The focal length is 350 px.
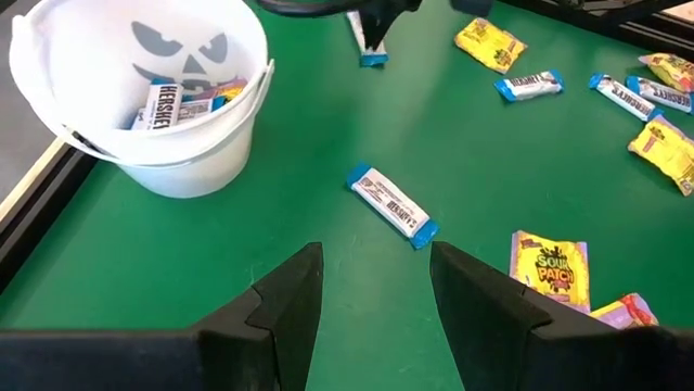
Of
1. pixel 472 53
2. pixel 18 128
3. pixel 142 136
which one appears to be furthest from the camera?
pixel 18 128

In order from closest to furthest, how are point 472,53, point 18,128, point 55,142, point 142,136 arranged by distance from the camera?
point 142,136
point 55,142
point 472,53
point 18,128

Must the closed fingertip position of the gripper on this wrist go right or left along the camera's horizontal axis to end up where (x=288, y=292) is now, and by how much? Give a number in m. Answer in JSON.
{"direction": "left", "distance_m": 0.022}

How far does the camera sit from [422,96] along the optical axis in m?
0.40

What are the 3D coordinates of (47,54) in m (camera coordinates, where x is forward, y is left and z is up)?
(0.225, 0.196, 0.093)

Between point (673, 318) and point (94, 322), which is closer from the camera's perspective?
point (94, 322)

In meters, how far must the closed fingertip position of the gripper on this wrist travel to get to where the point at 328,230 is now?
0.20

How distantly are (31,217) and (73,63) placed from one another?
0.12 m

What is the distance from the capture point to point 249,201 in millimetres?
311

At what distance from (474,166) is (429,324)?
0.17 metres

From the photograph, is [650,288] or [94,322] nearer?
[94,322]

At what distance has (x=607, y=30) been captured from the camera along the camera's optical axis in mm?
499

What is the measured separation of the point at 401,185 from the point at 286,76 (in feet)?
0.56

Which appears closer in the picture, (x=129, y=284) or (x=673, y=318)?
(x=129, y=284)

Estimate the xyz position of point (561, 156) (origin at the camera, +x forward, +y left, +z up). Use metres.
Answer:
(0.389, -0.236, 0.046)

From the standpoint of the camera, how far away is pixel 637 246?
1.158 ft

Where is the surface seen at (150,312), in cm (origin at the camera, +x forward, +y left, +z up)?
(26.0, 14.9, -8.5)

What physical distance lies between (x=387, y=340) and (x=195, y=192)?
7.84 inches

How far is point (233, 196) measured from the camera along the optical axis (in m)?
0.31

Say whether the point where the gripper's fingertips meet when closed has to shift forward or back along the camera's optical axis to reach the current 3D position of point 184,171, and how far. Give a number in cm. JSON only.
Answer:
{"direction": "forward", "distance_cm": 14.1}

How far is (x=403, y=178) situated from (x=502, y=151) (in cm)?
12.2

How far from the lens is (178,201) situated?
300 mm

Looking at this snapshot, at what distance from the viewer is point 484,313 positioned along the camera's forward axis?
0.241ft

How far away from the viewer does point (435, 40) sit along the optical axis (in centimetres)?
44.1

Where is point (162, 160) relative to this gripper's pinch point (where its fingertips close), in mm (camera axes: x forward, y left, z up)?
(108, 127, 43)

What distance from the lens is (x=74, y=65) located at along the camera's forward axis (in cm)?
24.6

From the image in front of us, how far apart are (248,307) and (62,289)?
0.28 m
